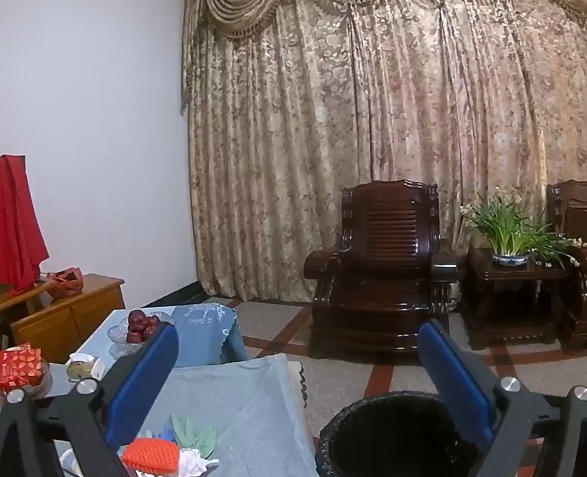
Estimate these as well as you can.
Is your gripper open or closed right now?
Your gripper is open, with its fingers spread wide apart.
depth from camera for point [385, 178]
Use meters. Return JSON.
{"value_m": 2.1}
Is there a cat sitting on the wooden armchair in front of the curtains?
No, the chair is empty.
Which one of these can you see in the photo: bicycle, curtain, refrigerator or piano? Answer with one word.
Curtain
